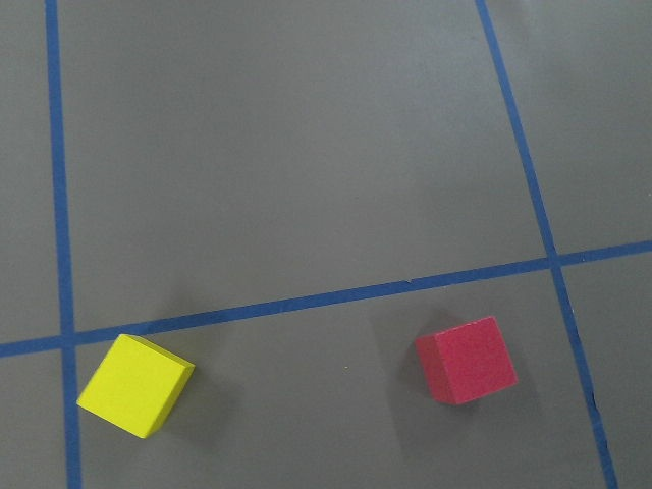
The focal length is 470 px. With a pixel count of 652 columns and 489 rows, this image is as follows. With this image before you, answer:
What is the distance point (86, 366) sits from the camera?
0.36 meters

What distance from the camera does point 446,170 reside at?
1.404 feet

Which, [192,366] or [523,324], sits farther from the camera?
[523,324]

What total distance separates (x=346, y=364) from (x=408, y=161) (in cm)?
18.6

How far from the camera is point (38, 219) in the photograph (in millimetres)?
376

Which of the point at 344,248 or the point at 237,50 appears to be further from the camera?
the point at 237,50

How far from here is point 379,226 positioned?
0.41 m

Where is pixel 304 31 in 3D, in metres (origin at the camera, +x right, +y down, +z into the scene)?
(-0.021, -0.202, 0.442)

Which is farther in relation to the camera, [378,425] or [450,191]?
[450,191]

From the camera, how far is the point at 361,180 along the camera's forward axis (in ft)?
1.36

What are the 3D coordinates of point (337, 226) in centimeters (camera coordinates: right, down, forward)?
(1.0, -1.7, 40.4)

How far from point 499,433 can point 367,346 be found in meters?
0.13

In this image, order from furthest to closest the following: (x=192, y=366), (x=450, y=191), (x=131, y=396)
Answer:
(x=450, y=191)
(x=192, y=366)
(x=131, y=396)

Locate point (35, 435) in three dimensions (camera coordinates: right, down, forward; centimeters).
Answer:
(-21.2, 13.8, 34.3)

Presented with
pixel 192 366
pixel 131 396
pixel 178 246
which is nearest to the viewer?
pixel 131 396

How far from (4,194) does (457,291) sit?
1.247ft

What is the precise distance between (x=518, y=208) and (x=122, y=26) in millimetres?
390

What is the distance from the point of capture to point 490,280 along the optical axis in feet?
1.34

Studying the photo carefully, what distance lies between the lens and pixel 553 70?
1.525ft

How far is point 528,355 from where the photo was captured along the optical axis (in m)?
0.40

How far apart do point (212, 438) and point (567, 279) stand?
0.33 metres

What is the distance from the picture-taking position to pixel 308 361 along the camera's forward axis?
0.38 metres
